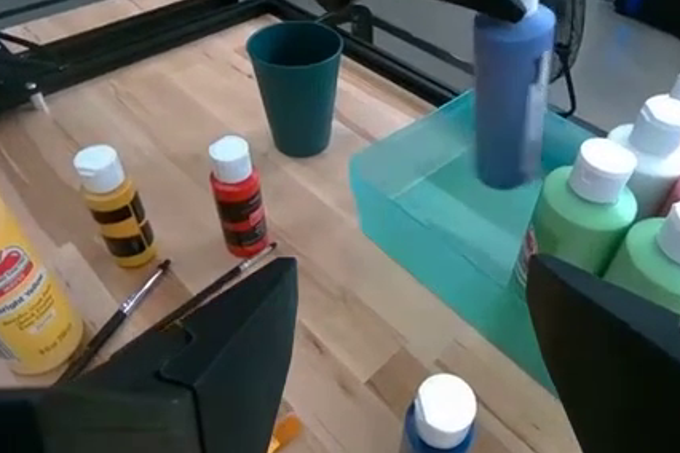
1. If the robot clears objects from right to left in the image, which does it pick first, the small blue bottle located at x=513, y=47 or the red bottle located at x=232, y=177?
the small blue bottle
2. From the camera's spot, on which side of the small blue bottle located at x=513, y=47 should I tell someone to look for the red bottle located at x=232, y=177, left or right?
left
3. If y coordinates were measured upward from the bottom edge of the photo, which of the red bottle located at x=232, y=177 or the dark green cup would have the smaller y?
the red bottle
4. If I tell the robot to shift its gripper rightward in the camera frame, will that help it reach the dark green cup?
no
5. Assuming identical actual sizes, which would cover more pixels: the dark green cup or the small blue bottle located at x=513, y=47?
the small blue bottle
